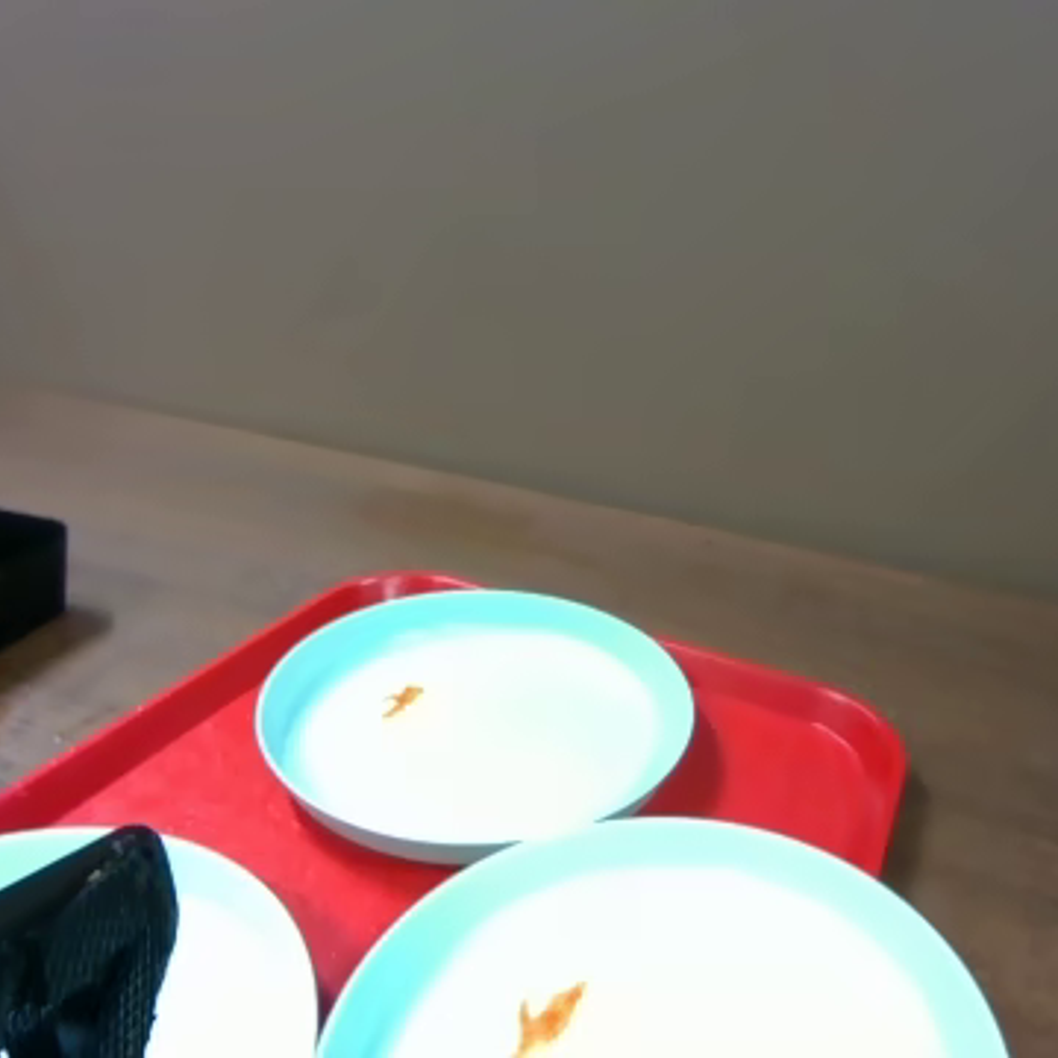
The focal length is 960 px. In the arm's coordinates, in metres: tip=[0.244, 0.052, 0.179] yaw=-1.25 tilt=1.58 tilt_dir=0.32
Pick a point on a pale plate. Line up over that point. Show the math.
Pale plate: pixel (239, 1003)
Spot straight below the gripper: below the image
Gap right in the image ≈ -0.102 m
Gap up in the image ≈ 0.125 m
Image right, in the arm's axes = (cos(yaw), sin(yaw)) = (cos(-1.25), sin(-1.25)) = (0.315, -0.949)
Image up, in the arm's axes = (-sin(yaw), cos(yaw)) = (0.949, 0.315)
Move = gap right × image right + gap up × image up = -0.102 × (0.315, -0.949) + 0.125 × (0.949, 0.315) = (0.086, 0.136) m
Target = tip + move = (0.244, 0.052) + (0.086, 0.136) = (0.330, 0.188) m
Length of the move = √(0.086² + 0.136²) = 0.161 m
Lined up before the move (within 0.02 m)? 0.161 ≥ 0.02, so no
